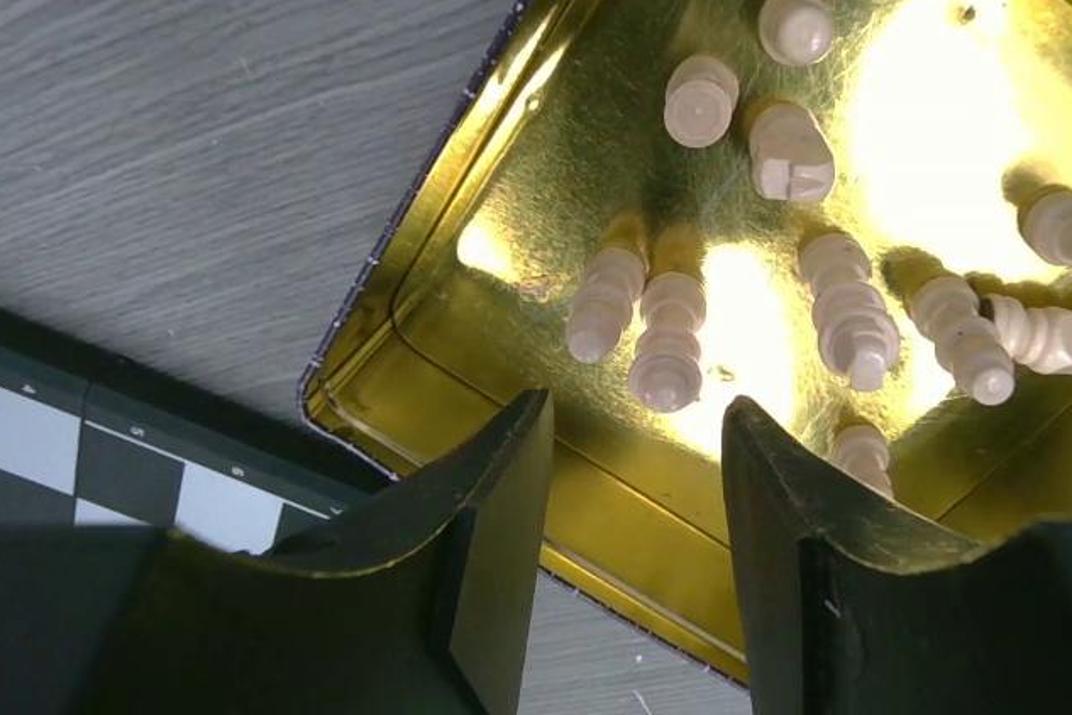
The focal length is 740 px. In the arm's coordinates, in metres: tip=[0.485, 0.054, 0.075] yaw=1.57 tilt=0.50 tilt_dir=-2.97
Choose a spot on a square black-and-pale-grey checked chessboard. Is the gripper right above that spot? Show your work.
Square black-and-pale-grey checked chessboard: pixel (49, 460)
Spot straight below the gripper: (637, 382)
Gap right in the image ≈ -0.190 m
Gap up in the image ≈ -0.053 m
Image right, in the arm's axes = (cos(yaw), sin(yaw)) = (cos(1.57), sin(1.57)) = (0.001, 1.000)
Image up, in the arm's axes = (-sin(yaw), cos(yaw)) = (-1.000, 0.001)
Move = gap right × image right + gap up × image up = -0.190 × (0.001, 1.000) + (-0.053) × (-1.000, 0.001) = (0.053, -0.190) m
Target = tip + move = (0.485, 0.054) + (0.053, -0.190) = (0.538, -0.136) m
Distance to move = √(0.053² + (-0.190)²) = 0.197 m
Lined up (within 0.02 m)? 0.197 ≥ 0.02, so no
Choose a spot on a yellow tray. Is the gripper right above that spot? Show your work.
Yellow tray: pixel (1027, 72)
Spot straight below the gripper: (637, 382)
Gap right in the image ≈ 0.085 m
Gap up in the image ≈ 0.062 m
Image right, in the arm's axes = (cos(yaw), sin(yaw)) = (cos(1.57), sin(1.57)) = (0.001, 1.000)
Image up, in the arm's axes = (-sin(yaw), cos(yaw)) = (-1.000, 0.001)
Move = gap right × image right + gap up × image up = 0.085 × (0.001, 1.000) + 0.062 × (-1.000, 0.001) = (-0.062, 0.085) m
Target = tip + move = (0.485, 0.054) + (-0.062, 0.085) = (0.423, 0.139) m
Distance to move = √((-0.062)² + 0.085²) = 0.105 m
Lined up (within 0.02 m)? 0.105 ≥ 0.02, so no
